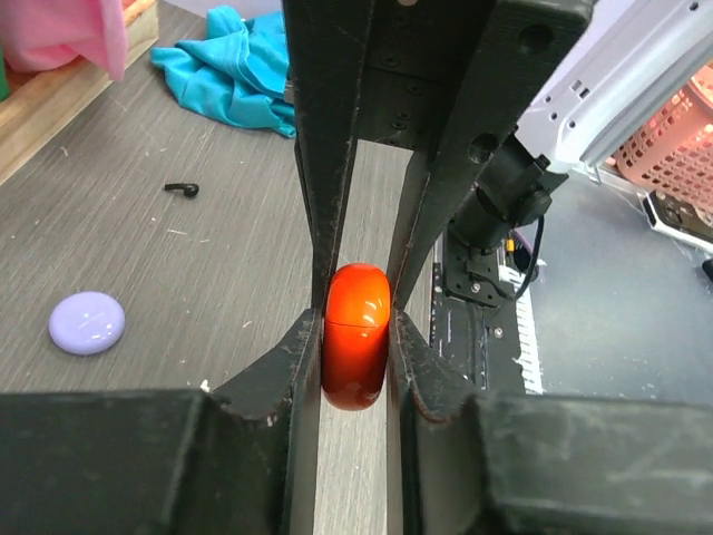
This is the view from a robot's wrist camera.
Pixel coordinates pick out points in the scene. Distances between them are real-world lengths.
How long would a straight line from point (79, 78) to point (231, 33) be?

186 millimeters

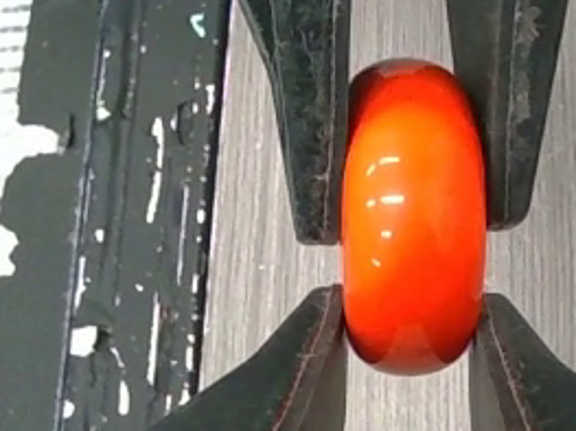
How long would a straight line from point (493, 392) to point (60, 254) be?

344 millimeters

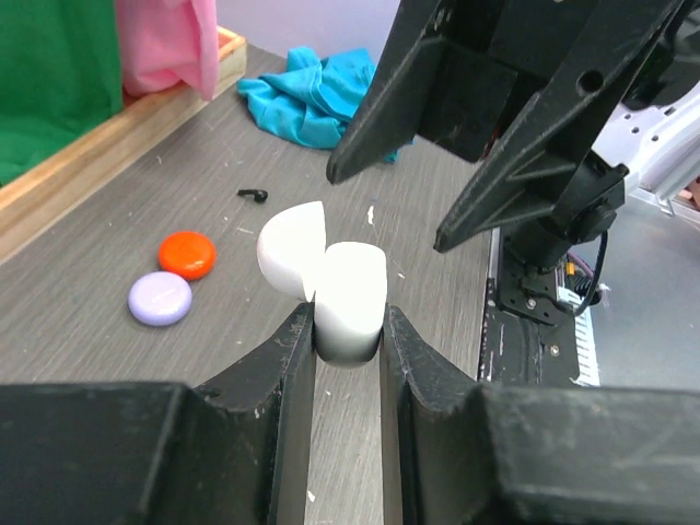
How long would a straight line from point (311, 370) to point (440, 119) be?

153 millimeters

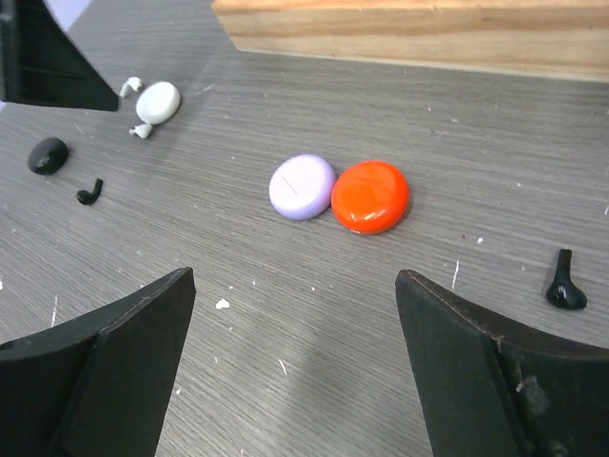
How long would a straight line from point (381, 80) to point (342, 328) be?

197 millimeters

